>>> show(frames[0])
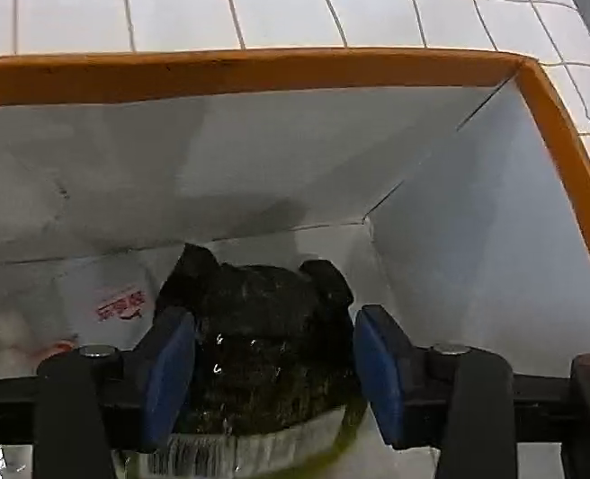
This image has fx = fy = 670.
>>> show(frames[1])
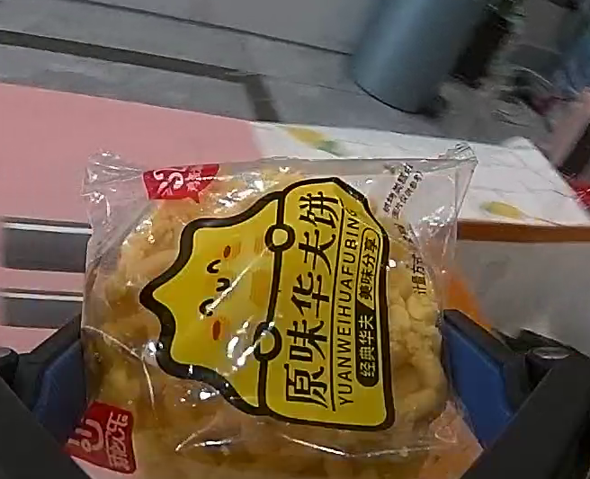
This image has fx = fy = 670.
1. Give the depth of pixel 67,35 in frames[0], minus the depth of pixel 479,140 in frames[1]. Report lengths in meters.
-1.460 meters
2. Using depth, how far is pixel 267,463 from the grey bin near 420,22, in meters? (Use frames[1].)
Approx. 1.511 meters
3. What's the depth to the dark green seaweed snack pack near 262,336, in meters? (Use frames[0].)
Approx. 0.195 meters
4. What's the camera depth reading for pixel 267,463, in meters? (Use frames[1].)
Approx. 0.119 meters
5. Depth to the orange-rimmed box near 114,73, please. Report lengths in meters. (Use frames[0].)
Approx. 0.118 meters
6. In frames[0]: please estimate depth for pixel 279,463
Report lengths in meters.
Approx. 0.188 meters
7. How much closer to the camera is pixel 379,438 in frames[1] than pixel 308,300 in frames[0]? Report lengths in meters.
0.083 meters
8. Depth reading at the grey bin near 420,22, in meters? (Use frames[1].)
Approx. 1.496 meters
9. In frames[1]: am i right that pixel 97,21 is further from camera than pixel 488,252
Yes
